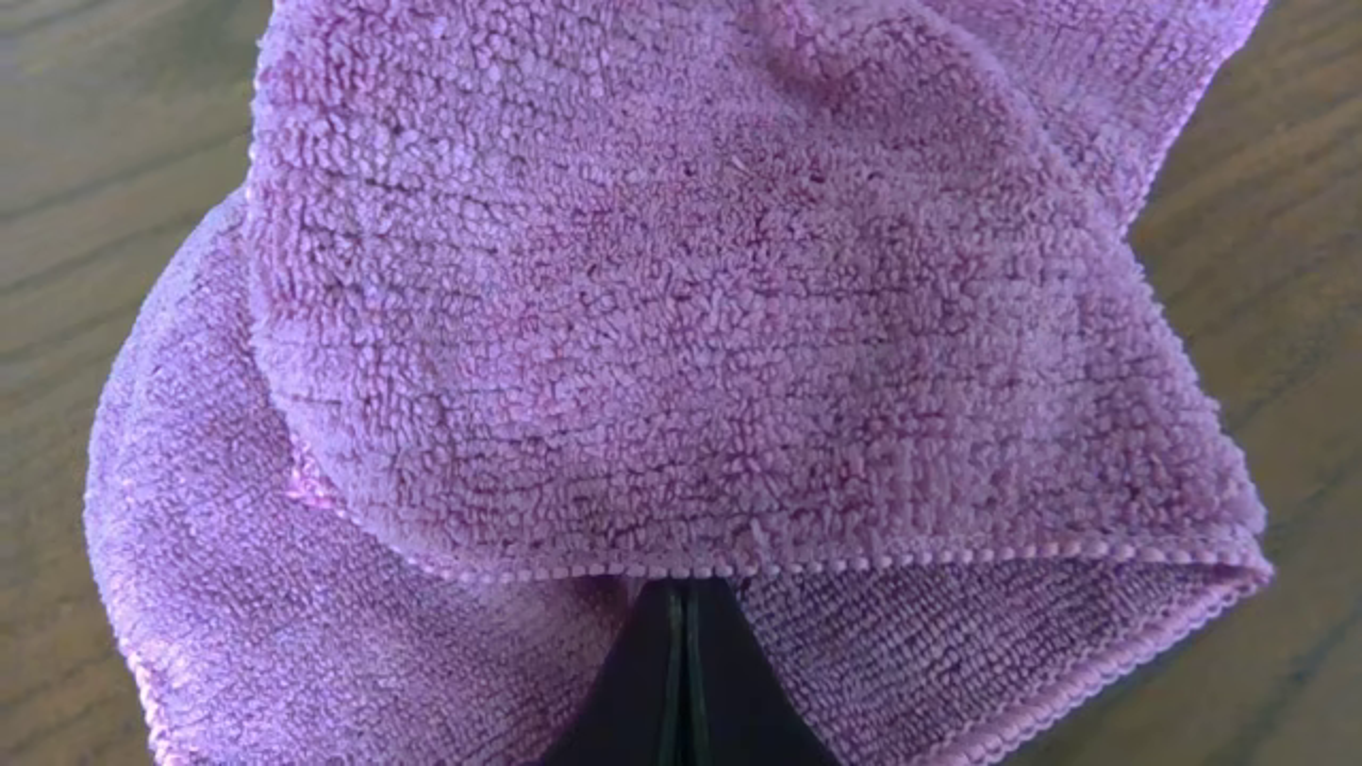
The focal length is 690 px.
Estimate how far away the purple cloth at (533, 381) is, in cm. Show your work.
Physical size ≈ 16.3 cm
Edges: (109, 381), (1194, 381)
Size in pixels = 1194 - 109 = 1085 px
Depth = focal length * physical size / size in pixels = 690 * 16.3 / 1085 = 10.4 cm
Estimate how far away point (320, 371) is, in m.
0.094
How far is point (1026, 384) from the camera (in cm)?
9.4
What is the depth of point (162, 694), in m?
0.094
